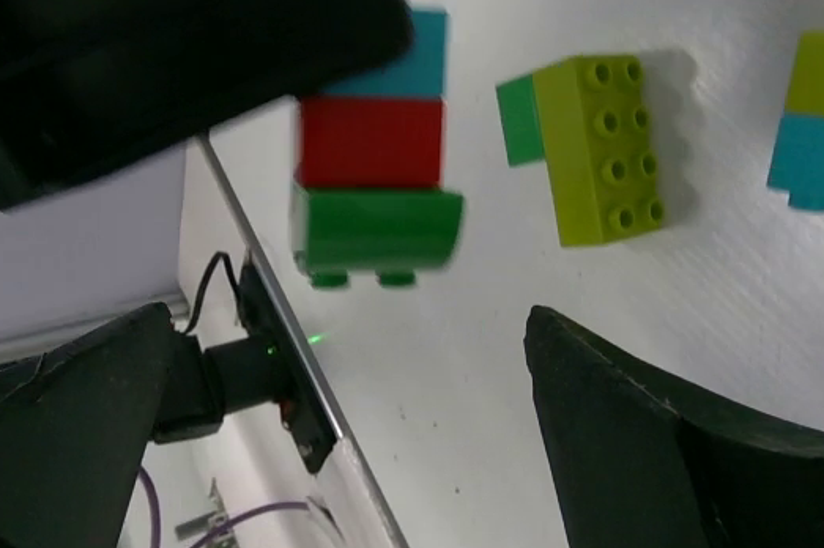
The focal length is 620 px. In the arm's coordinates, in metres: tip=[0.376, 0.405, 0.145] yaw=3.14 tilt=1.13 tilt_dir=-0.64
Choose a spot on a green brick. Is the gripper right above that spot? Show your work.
Green brick: at (393, 235)
Going straight down, the gripper lands at: (683, 237)
Gap right in the picture: about 0.015 m, after correcting for the viewing angle (in raw pixels, the point is left of the landing spot)
Gap up in the picture: about 0.024 m
Picture right, in the arm's axes = (cos(yaw), sin(yaw)) = (cos(3.14), sin(3.14)) = (-1.000, 0.002)
Picture up, in the arm's axes = (-sin(yaw), cos(yaw)) = (-0.002, -1.000)
Move = gap right * picture right + gap up * picture up = 0.015 * (-1.000, 0.002) + 0.024 * (-0.002, -1.000) = (-0.015, -0.024) m
New position = tip + move = (0.376, 0.405) + (-0.015, -0.024) = (0.361, 0.381) m
Length of the move = sqrt((-0.015)^2 + (-0.024)^2) = 0.028 m
Lined up (within 0.02 m)? 0.028 >= 0.02, so no
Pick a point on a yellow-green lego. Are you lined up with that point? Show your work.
Yellow-green lego: at (593, 111)
Going straight down, the gripper lands at: (683, 237)
Gap right in the picture: about -0.020 m
Gap up in the picture: about 0.042 m
Picture right, in the arm's axes = (cos(yaw), sin(yaw)) = (cos(3.14), sin(3.14)) = (-1.000, 0.002)
Picture up, in the arm's axes = (-sin(yaw), cos(yaw)) = (-0.002, -1.000)
Move = gap right * picture right + gap up * picture up = -0.020 * (-1.000, 0.002) + 0.042 * (-0.002, -1.000) = (0.020, -0.042) m
New position = tip + move = (0.376, 0.405) + (0.020, -0.042) = (0.396, 0.363) m
Length of the move = sqrt(0.020^2 + (-0.042)^2) = 0.047 m
Lined up (within 0.02 m)? 0.047 >= 0.02, so no
